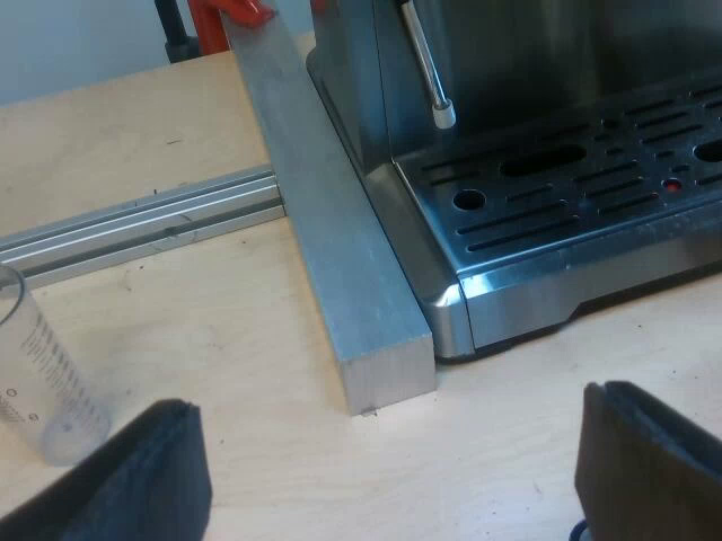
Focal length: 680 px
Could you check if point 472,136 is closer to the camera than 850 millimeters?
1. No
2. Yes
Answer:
2
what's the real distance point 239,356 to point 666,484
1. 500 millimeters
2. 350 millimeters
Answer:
2
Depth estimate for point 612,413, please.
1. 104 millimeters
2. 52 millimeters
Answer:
1
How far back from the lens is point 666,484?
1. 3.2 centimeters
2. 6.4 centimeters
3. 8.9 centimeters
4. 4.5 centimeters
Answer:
3
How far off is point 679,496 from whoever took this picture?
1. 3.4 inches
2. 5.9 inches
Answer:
1
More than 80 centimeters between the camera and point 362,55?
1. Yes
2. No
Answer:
2
